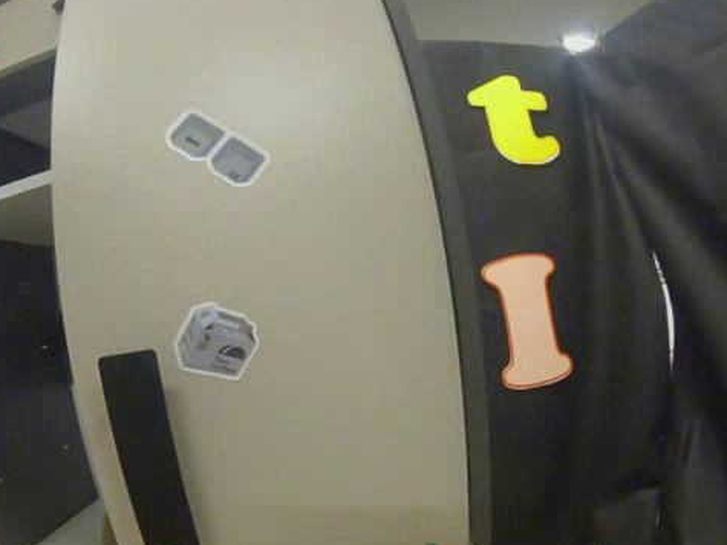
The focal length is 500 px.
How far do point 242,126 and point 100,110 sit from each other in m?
0.109

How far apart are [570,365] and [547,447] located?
0.215 metres

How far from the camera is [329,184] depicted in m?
0.332

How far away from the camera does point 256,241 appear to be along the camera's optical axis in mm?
317

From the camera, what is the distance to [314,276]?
0.322m

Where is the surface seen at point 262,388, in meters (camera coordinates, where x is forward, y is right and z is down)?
(0.306, -0.066, 0.085)

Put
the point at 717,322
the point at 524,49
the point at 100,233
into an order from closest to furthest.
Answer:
the point at 100,233
the point at 717,322
the point at 524,49

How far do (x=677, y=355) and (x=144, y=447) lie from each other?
1064 mm

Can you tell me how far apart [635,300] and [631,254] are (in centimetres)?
11.9

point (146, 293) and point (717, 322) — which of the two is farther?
point (717, 322)

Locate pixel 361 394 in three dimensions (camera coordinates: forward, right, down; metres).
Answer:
(0.319, 0.000, 0.092)

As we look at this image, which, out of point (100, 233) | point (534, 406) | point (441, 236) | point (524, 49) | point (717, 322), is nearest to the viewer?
point (100, 233)

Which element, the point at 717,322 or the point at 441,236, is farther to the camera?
the point at 717,322

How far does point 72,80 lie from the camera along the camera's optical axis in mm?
308

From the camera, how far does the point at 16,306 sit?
499 millimetres

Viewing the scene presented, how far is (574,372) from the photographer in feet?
3.330

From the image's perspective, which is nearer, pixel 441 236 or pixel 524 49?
pixel 441 236

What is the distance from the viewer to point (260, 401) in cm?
30.4

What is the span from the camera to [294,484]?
30.1 centimetres

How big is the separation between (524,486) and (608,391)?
309 millimetres

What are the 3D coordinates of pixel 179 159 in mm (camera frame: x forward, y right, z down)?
(313, -122, -92)

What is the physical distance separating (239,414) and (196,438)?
0.116 ft

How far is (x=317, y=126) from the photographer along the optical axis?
0.336 metres
